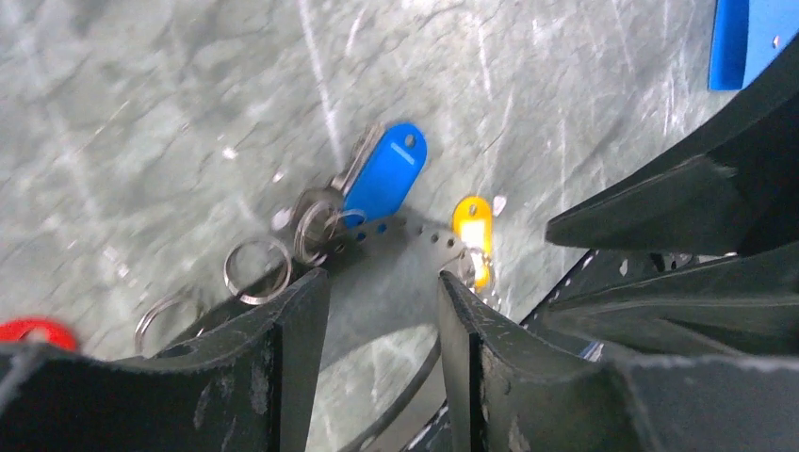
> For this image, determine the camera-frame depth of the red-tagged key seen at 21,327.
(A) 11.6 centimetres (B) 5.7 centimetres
A
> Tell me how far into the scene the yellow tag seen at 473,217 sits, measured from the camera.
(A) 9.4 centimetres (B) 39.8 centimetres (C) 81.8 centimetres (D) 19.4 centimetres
D
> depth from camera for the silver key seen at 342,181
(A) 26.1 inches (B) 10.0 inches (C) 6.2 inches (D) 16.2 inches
C
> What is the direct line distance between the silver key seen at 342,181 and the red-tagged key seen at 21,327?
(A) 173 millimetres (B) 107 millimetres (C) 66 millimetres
B
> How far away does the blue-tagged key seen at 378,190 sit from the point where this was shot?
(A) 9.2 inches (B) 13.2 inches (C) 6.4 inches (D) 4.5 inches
C
